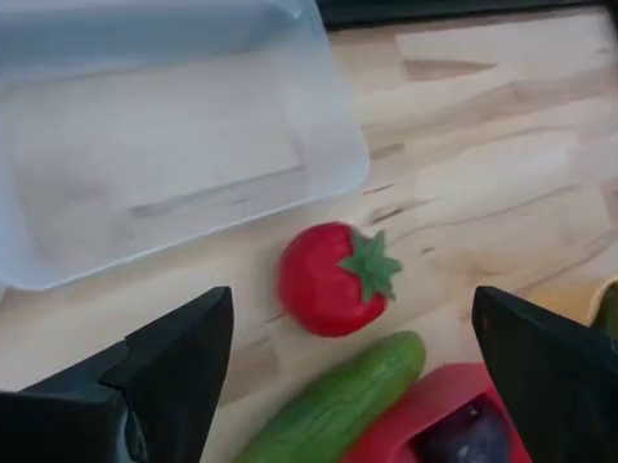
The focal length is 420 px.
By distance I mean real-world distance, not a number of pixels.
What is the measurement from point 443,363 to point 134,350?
0.29 meters

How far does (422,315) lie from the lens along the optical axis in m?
0.31

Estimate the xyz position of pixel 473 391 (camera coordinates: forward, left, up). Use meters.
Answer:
(0.247, -0.099, -0.096)

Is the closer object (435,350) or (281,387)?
(281,387)

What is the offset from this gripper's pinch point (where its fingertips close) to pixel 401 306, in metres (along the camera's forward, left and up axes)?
(0.199, -0.057, -0.036)

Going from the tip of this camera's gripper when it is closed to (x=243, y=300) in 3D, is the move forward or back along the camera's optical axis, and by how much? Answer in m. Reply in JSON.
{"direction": "forward", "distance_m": 0.158}

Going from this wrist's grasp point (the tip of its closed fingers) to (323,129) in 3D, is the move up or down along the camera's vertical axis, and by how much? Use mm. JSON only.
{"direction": "up", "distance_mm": 89}

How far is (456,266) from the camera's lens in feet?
1.09

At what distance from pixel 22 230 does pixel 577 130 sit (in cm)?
47.2

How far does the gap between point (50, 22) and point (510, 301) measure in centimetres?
24.3

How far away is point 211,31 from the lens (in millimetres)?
260

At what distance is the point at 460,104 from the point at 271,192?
191 mm

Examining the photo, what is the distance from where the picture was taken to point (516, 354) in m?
0.09

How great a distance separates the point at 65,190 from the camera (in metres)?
0.24

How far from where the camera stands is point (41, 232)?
23.1 centimetres

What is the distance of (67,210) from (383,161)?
8.44 inches

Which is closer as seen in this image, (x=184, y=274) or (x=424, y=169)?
(x=184, y=274)

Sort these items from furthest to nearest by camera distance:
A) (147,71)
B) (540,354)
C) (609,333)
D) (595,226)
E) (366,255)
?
1. (595,226)
2. (609,333)
3. (147,71)
4. (366,255)
5. (540,354)

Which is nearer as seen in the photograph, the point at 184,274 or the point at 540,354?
the point at 540,354

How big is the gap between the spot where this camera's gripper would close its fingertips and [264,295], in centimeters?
16.9

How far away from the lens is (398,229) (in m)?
0.32

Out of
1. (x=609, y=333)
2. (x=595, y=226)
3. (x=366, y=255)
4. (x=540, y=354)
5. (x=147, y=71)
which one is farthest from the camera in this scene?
(x=595, y=226)

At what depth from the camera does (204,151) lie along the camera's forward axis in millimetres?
270

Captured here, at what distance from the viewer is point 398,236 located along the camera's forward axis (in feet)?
1.04

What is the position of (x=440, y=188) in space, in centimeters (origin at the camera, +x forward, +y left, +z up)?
(33.7, -10.7, 3.5)

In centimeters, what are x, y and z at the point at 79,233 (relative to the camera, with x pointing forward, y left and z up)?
(23.8, 13.1, -0.1)

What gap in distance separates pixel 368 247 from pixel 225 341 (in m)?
0.15
